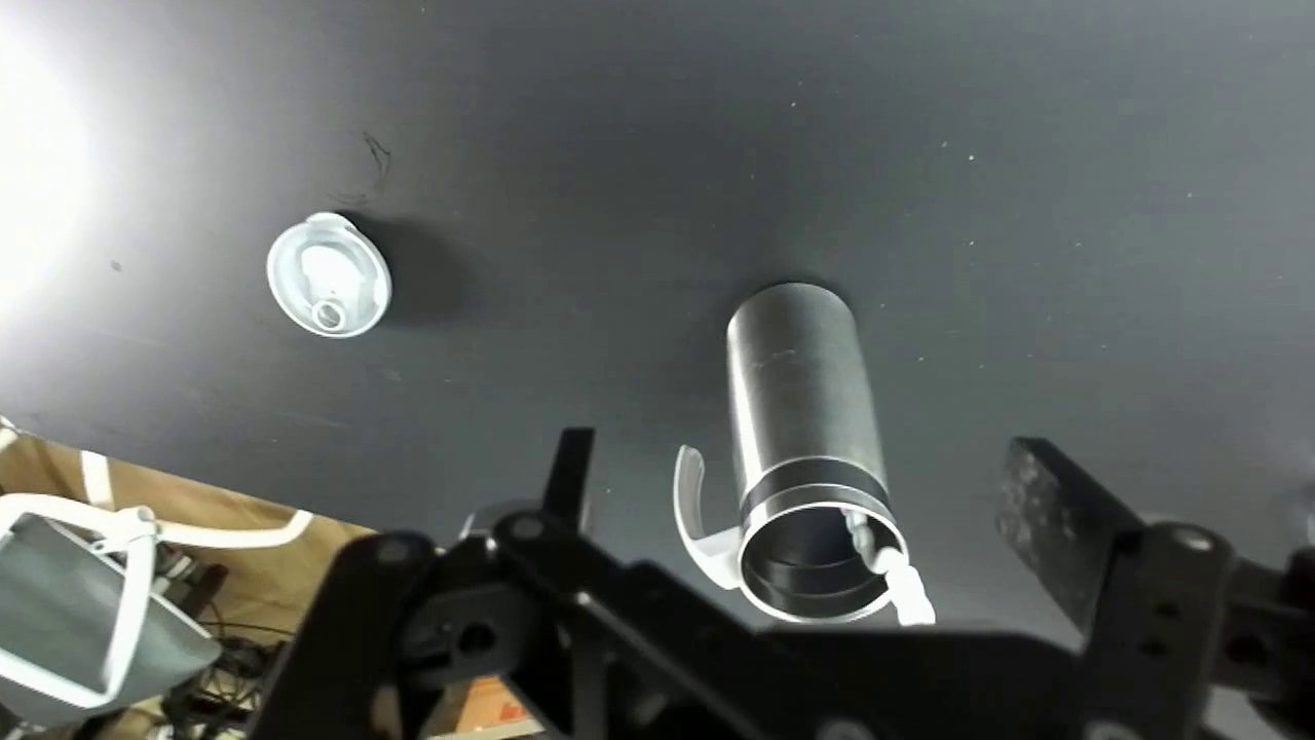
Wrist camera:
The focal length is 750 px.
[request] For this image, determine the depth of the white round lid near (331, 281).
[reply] approximately 55.9 cm
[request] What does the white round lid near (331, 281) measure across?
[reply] approximately 8.9 cm
